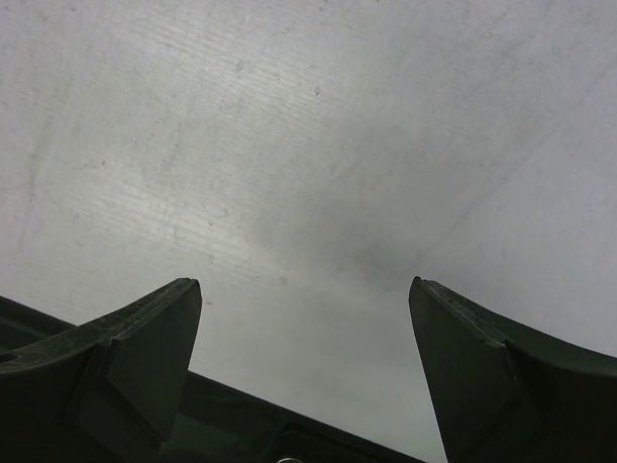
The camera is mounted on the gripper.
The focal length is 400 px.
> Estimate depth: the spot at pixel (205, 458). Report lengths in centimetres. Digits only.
31.1
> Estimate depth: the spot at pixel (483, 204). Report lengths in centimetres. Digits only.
27.6
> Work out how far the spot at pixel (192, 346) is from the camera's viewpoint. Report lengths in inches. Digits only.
5.5
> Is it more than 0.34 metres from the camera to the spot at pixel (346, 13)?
No.
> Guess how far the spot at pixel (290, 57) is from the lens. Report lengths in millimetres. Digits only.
258
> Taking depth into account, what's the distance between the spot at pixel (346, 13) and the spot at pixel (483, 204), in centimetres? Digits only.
15.6
